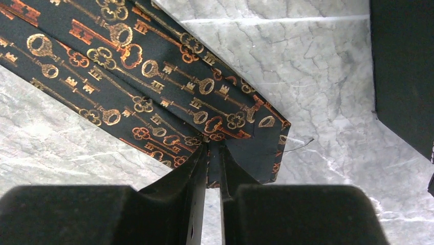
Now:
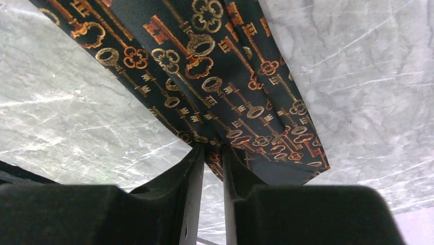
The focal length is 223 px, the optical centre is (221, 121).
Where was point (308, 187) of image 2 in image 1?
on the gripper
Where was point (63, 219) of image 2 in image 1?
on the gripper
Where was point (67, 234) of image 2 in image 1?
on the gripper
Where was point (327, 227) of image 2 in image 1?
on the gripper
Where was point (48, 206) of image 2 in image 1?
on the gripper
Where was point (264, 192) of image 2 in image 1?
on the gripper
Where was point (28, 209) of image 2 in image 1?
on the gripper
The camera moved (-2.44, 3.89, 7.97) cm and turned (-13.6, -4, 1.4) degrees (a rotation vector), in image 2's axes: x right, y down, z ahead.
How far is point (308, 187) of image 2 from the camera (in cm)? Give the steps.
In image 1: it moves with the camera, so can't triangulate
Depth by eye ≈ 3.4 cm
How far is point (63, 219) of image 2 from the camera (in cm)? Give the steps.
In image 1: it moves with the camera, so can't triangulate
Depth by eye ≈ 3.0 cm
